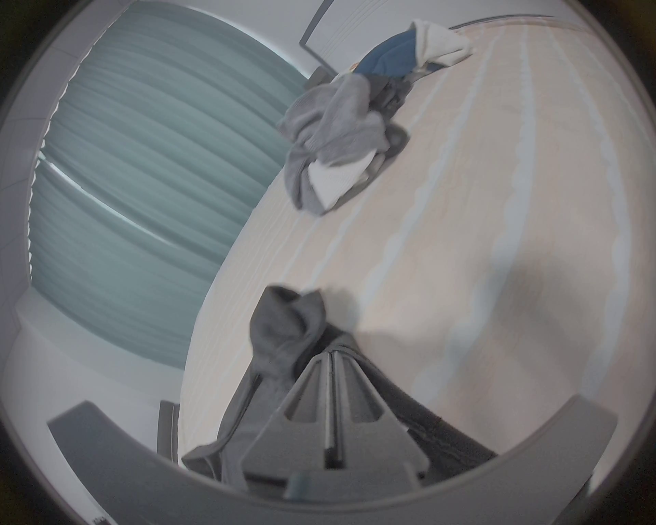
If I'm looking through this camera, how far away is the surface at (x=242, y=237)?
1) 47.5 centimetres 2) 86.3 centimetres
2) 86.3 centimetres
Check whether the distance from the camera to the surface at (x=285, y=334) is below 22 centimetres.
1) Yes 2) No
1) Yes
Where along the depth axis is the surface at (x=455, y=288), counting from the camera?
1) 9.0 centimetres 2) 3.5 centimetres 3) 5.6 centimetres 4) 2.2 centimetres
1) 9.0 centimetres
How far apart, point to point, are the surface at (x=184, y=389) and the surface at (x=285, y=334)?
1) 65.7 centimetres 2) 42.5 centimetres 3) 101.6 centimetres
3) 101.6 centimetres
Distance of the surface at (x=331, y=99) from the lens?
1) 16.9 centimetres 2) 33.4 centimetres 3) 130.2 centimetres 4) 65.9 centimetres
1) 16.9 centimetres
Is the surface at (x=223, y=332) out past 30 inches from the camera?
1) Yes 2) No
2) No
